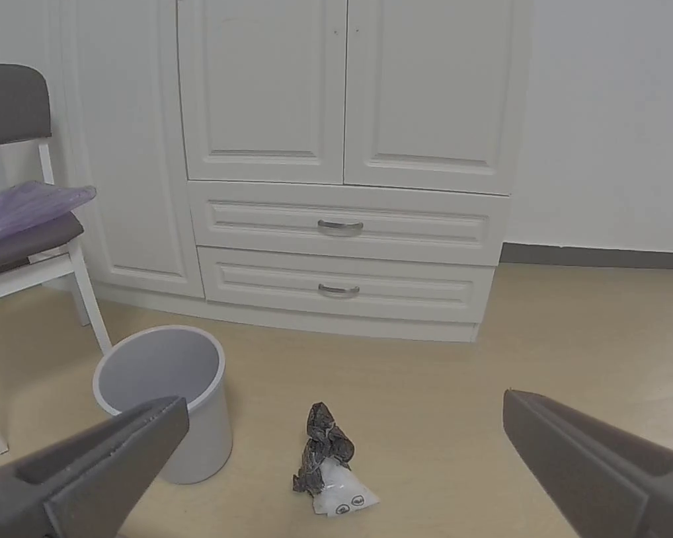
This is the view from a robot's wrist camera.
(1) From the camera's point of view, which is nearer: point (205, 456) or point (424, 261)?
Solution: point (205, 456)
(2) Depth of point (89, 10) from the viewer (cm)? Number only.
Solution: 61.2
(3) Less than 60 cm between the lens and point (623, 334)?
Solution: no
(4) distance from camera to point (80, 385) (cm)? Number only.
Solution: 74.6
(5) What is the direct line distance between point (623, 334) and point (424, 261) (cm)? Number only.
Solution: 80.0
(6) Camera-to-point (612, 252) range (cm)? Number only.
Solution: 133.2
